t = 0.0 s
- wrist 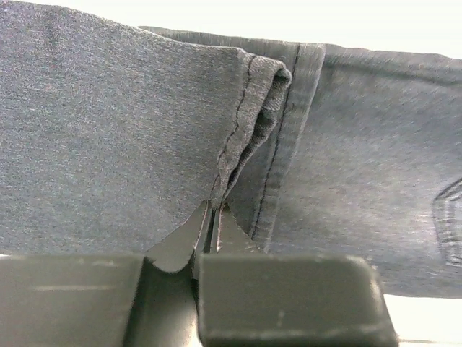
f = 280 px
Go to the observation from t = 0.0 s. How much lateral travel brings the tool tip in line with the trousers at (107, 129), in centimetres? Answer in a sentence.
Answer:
The lateral offset of the trousers at (107, 129) from the gripper fingertips is 7.1 cm to the left.
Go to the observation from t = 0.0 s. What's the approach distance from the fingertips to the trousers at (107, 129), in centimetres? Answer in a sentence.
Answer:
Looking down the gripper's axis, the fingertips are behind the trousers at (107, 129) by 5.7 cm.
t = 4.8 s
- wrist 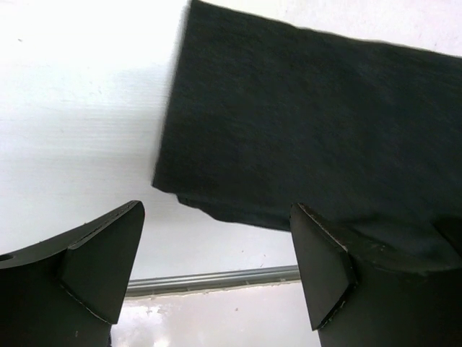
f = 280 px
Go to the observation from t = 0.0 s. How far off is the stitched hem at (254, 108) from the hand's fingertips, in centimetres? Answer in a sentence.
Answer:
The distance from the fingertips to the stitched hem at (254, 108) is 5.8 cm.
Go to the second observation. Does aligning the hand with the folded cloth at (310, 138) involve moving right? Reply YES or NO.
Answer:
YES.
